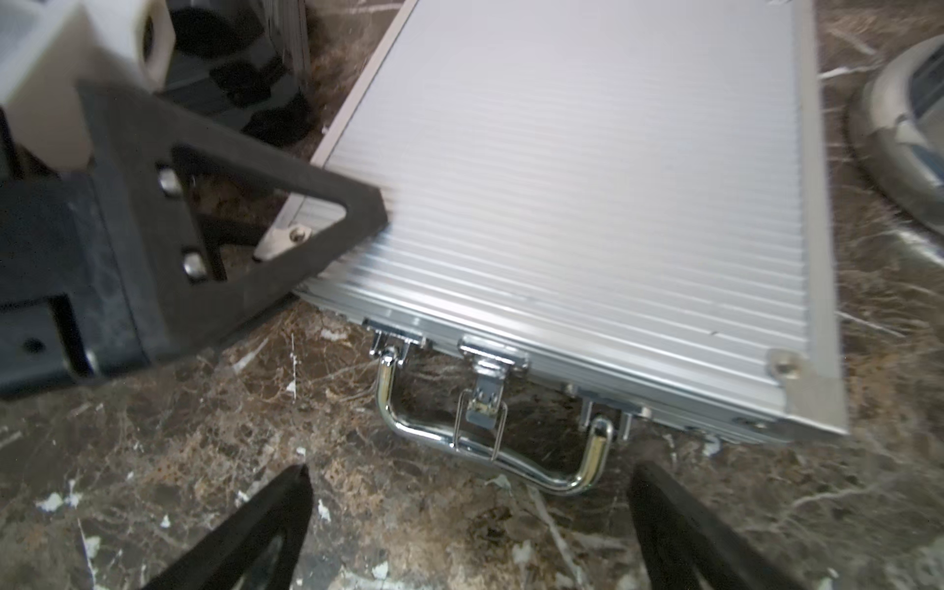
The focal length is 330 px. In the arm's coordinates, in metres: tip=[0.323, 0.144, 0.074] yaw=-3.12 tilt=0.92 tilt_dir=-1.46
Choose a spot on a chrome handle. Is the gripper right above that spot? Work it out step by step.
Chrome handle: at (444, 437)
Where the gripper would land: (488, 474)
Gap right in the picture ≈ -0.020 m
Gap up in the picture ≈ 0.014 m
Picture right, in the arm's axes = (cos(yaw), sin(yaw)) = (cos(-3.12), sin(-3.12)) = (-1.000, -0.022)
Picture up, in the arm's axes = (-sin(yaw), cos(yaw)) = (0.022, -1.000)
Move = gap right × picture right + gap up × picture up = -0.020 × (-1.000, -0.022) + 0.014 × (0.022, -1.000) = (0.020, -0.014) m
Goal = tip + move = (0.323, 0.144) + (0.020, -0.014) = (0.343, 0.130) m
Distance to move = √(0.020² + (-0.014)²) = 0.024 m
Lined up (within 0.02 m)? 0.024 ≥ 0.02, so no
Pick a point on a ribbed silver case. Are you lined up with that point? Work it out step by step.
Ribbed silver case: at (588, 146)
Where the gripper would land: (488, 474)
Gap right in the picture ≈ 0.050 m
Gap up in the picture ≈ 0.116 m
Picture right, in the arm's axes = (cos(yaw), sin(yaw)) = (cos(-3.12), sin(-3.12)) = (-1.000, -0.022)
Picture up, in the arm's axes = (-sin(yaw), cos(yaw)) = (0.022, -1.000)
Move = gap right × picture right + gap up × picture up = 0.050 × (-1.000, -0.022) + 0.116 × (0.022, -1.000) = (-0.047, -0.117) m
Goal = tip + move = (0.323, 0.144) + (-0.047, -0.117) = (0.276, 0.027) m
Distance to move = √((-0.047)² + (-0.117)²) = 0.126 m
Lined up (within 0.02 m)? 0.126 ≥ 0.02, so no
